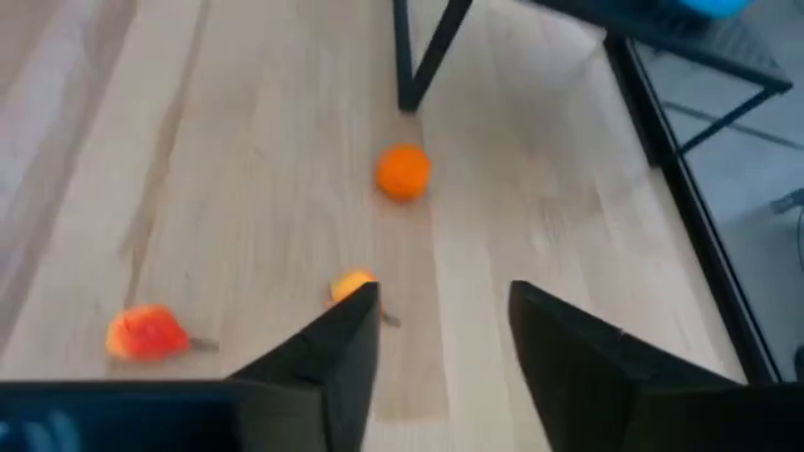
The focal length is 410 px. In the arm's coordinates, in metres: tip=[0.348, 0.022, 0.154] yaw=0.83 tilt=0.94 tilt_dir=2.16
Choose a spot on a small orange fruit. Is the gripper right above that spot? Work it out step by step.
Small orange fruit: pixel (403, 165)
Where the gripper would land: (338, 391)
Error right in the picture ≈ 0.029 m
Error up in the picture ≈ 0.154 m
Picture right, in the arm's axes = (cos(yaw), sin(yaw)) = (cos(0.83), sin(0.83)) = (0.675, 0.738)
Picture up, in the arm's axes = (-sin(yaw), cos(yaw)) = (-0.738, 0.675)
Move = error right × picture right + error up × picture up = 0.029 × (0.675, 0.738) + 0.154 × (-0.738, 0.675) = (-0.094, 0.125) m
Goal = tip + move = (0.348, 0.022) + (-0.094, 0.125) = (0.254, 0.147) m
Length of the move = √((-0.094)² + 0.125²) = 0.156 m
Lined up (within 0.02 m)? 0.156 ≥ 0.02, so no
